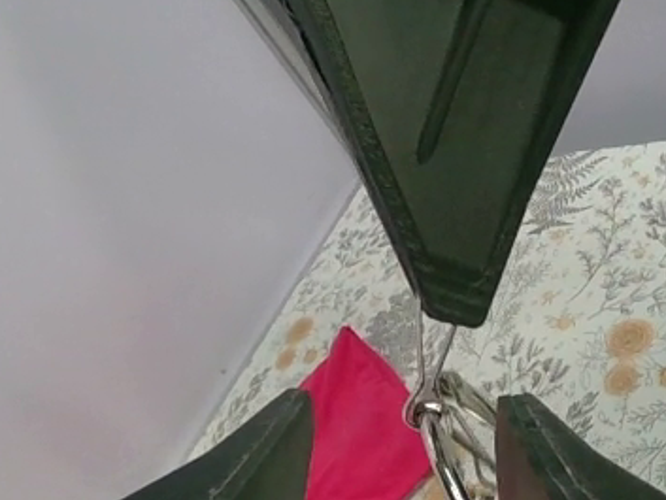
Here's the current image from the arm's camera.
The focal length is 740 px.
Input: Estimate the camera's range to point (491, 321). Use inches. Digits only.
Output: 26.9
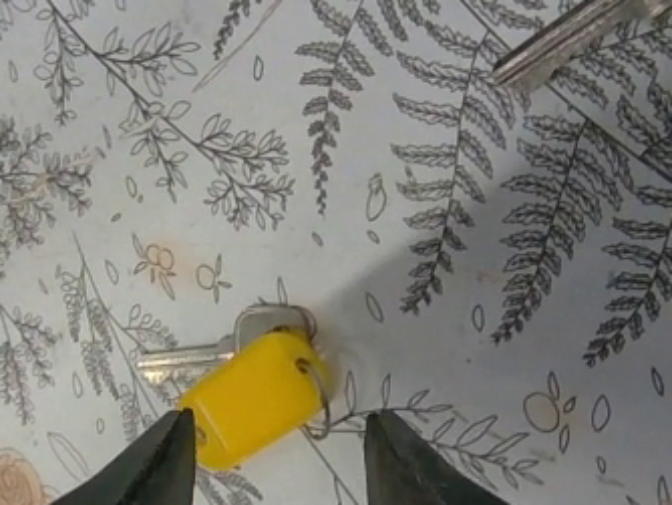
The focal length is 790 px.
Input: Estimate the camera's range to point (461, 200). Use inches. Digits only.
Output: 6.2
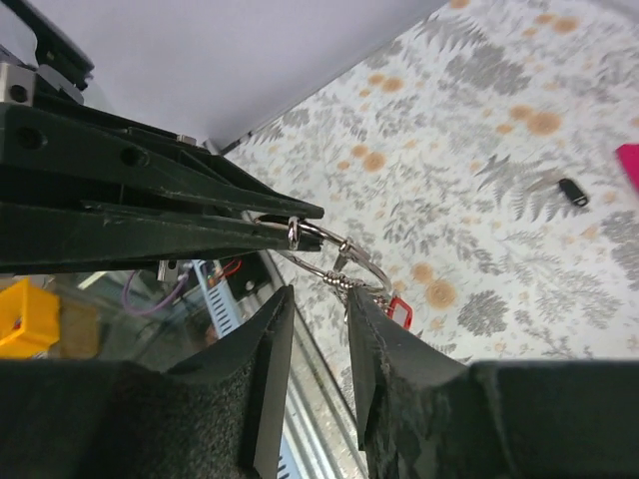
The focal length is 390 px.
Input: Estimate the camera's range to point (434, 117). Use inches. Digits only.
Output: 26.3
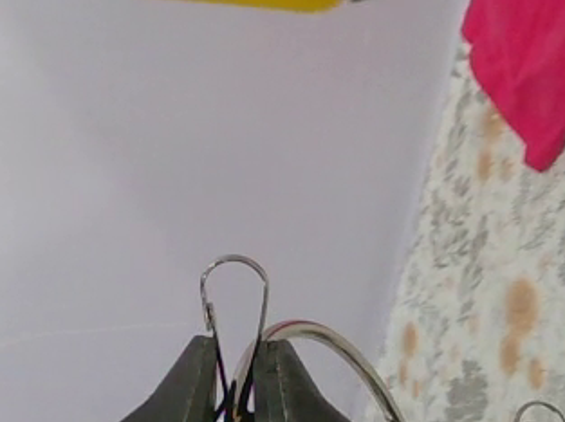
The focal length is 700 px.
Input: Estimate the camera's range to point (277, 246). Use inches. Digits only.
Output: 31.4
